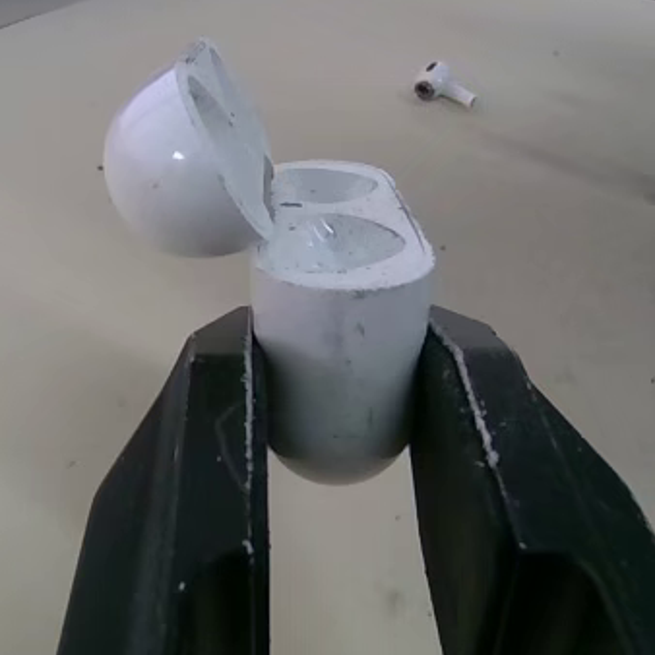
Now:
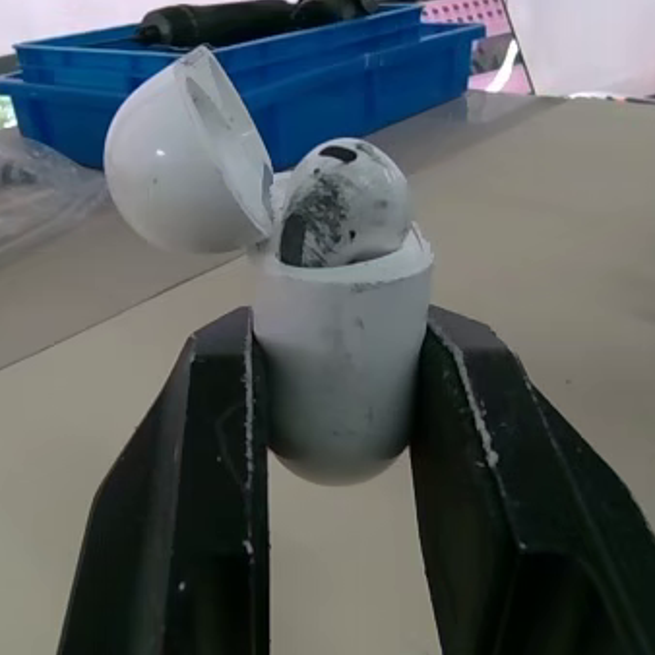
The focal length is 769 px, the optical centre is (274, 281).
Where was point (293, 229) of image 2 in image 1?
moved
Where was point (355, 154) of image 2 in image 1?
moved
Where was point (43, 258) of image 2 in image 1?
out of view
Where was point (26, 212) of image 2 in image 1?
out of view
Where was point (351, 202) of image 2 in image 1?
moved
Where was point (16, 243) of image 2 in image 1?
out of view
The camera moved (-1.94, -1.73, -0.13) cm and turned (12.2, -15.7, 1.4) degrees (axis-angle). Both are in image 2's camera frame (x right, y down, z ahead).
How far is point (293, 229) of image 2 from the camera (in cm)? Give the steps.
Same point in image 1: it moved, so can't triangulate
Depth by eye ≈ 7.8 cm
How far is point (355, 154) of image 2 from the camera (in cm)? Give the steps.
Same point in image 1: it moved, so can't triangulate
Depth by eye ≈ 7.9 cm
